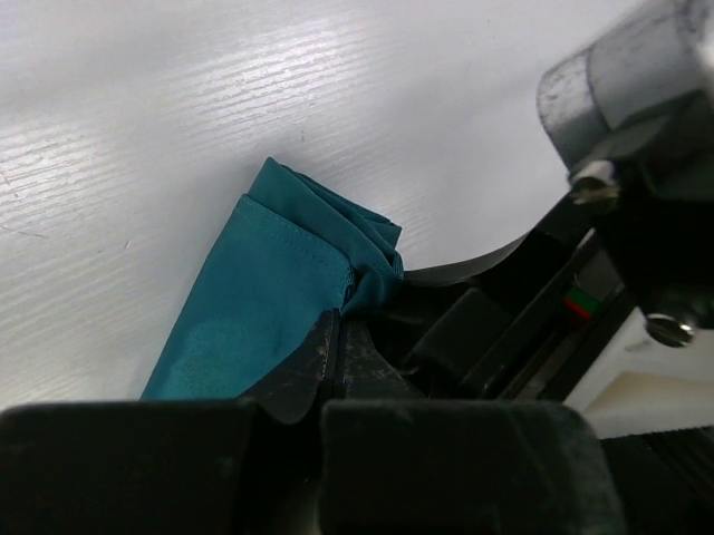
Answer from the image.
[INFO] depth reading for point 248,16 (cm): 18
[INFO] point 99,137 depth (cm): 16
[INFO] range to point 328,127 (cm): 20
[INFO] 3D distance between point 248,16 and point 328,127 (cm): 5
